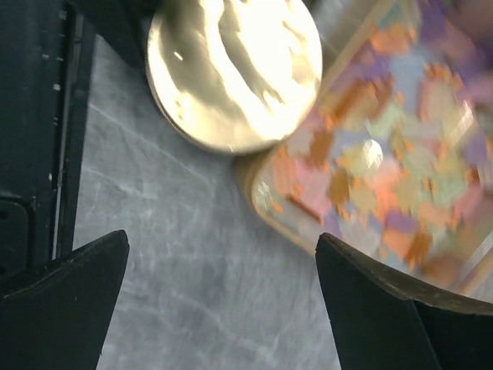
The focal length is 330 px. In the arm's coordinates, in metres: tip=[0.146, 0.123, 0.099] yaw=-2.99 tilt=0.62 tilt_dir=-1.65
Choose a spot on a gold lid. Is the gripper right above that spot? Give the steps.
Gold lid: pixel (235, 65)
Where the gripper would land: (203, 190)
Gap right in the image ≈ 0.011 m
Gap up in the image ≈ 0.077 m
Image right, in the arm's axes = (cos(yaw), sin(yaw)) = (cos(-2.99), sin(-2.99)) = (-0.989, -0.151)
Image up, in the arm's axes = (-sin(yaw), cos(yaw)) = (0.151, -0.989)
Move = gap right × image right + gap up × image up = 0.011 × (-0.989, -0.151) + 0.077 × (0.151, -0.989) = (0.001, -0.078) m
New position = tip + move = (0.146, 0.123) + (0.001, -0.078) = (0.147, 0.045) m
Distance to move = √(0.001² + (-0.078)²) = 0.078 m
Lined up (within 0.02 m)? 0.078 ≥ 0.02, so no
